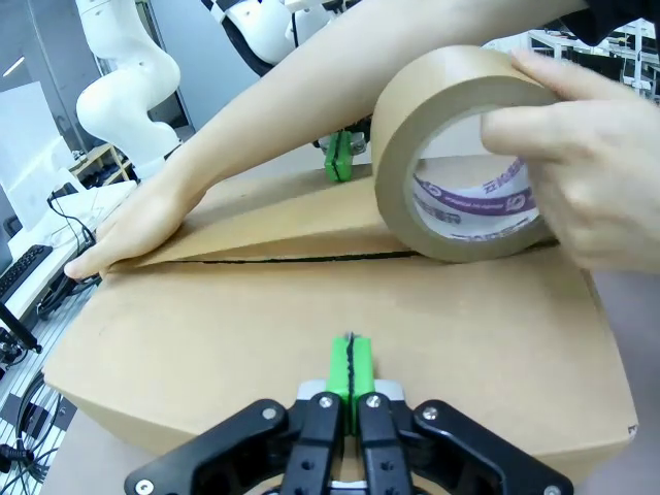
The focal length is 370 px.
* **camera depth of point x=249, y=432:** 9.1 centimetres
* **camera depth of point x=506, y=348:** 15.2 centimetres
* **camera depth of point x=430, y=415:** 9.7 centimetres
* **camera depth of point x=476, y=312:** 17.1 centimetres
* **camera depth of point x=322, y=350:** 17.2 centimetres
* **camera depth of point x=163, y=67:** 61.7 centimetres
